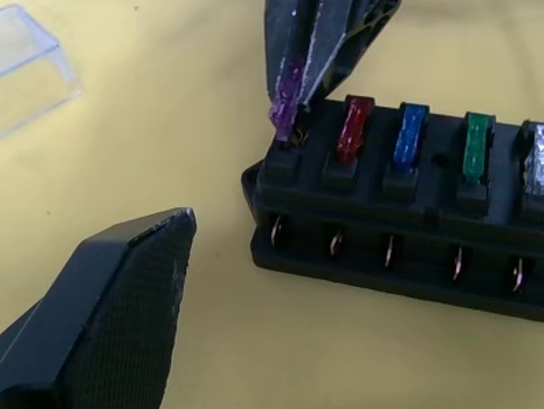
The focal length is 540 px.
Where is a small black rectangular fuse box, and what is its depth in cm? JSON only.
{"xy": [424, 205], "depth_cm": 13.1}
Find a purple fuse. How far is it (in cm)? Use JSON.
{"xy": [284, 109], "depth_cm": 12.8}
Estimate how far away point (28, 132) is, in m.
0.18
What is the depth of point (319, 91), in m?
0.13
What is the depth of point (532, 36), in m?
0.22
